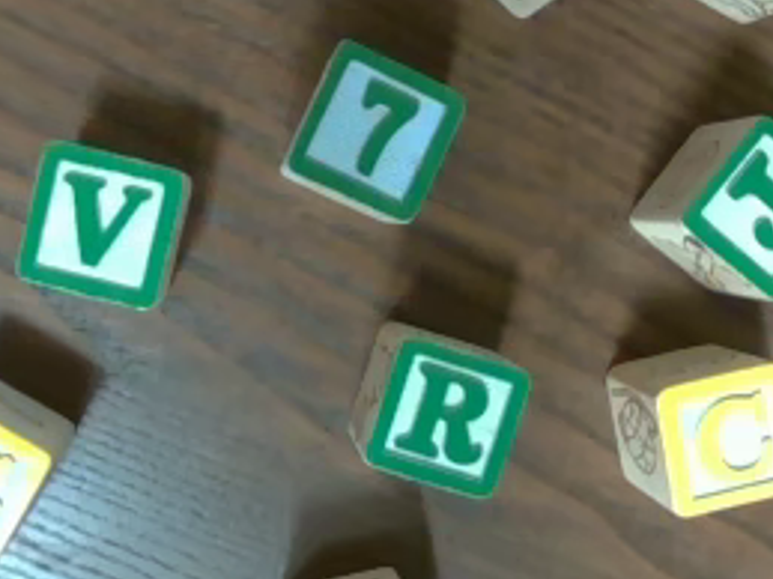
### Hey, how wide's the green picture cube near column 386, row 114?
roughly 2.9 centimeters

